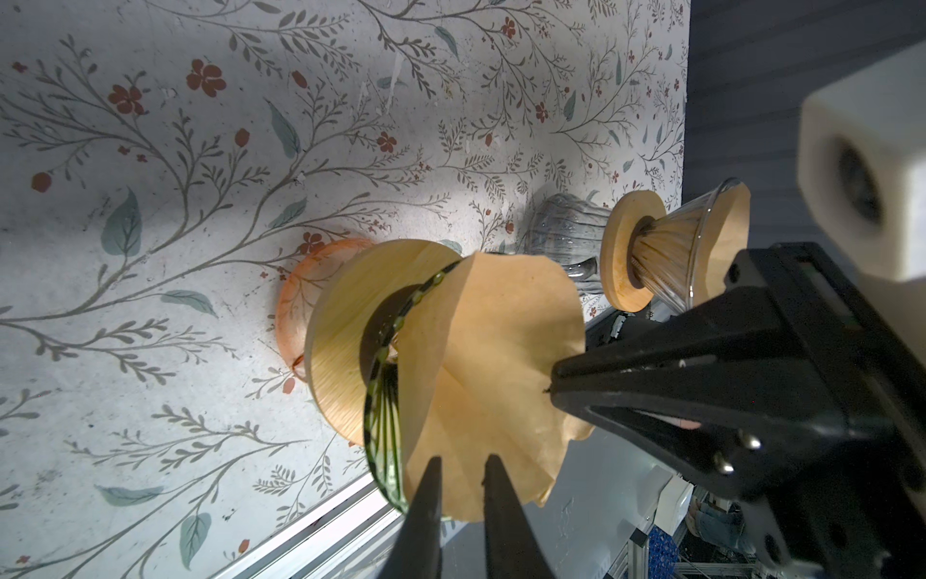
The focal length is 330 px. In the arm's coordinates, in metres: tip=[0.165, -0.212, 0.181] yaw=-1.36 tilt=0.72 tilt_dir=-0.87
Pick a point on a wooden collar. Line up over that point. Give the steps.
Wooden collar: pixel (340, 345)
Going straight down, the gripper lands at: (365, 389)
Offset right in the image ~ -0.010 m
Offset up in the image ~ 0.022 m
Image right, in the arm's axes = (cos(yaw), sin(yaw)) = (cos(-1.36), sin(-1.36)) = (0.209, -0.978)
Image up, in the arm's axes = (-sin(yaw), cos(yaw)) = (0.978, 0.209)
Move = offset right * image right + offset up * image up = -0.010 * (0.209, -0.978) + 0.022 * (0.978, 0.209) = (0.019, 0.014) m
Target = tip + move = (0.165, -0.212) + (0.019, 0.014) = (0.184, -0.198) m
Distance to move = sqrt(0.019**2 + 0.014**2) = 0.024 m
Lined up to begin with (within 0.02 m)? 0.024 >= 0.02, so no
